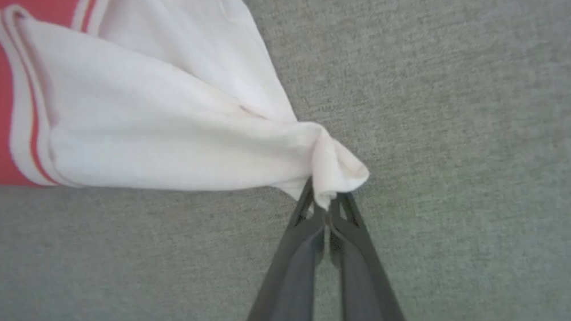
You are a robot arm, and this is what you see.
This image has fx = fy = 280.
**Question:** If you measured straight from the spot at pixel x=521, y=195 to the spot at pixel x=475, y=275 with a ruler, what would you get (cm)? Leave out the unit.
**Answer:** 3.5

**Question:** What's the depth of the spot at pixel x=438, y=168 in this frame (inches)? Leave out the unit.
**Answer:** 3.9

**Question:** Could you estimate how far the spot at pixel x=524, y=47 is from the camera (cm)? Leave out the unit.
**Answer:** 8.6

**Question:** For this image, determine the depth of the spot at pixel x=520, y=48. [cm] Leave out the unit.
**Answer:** 8.7

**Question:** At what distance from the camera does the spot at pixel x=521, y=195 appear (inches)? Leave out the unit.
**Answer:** 3.6

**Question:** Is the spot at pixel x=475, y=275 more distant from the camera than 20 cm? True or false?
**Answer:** false

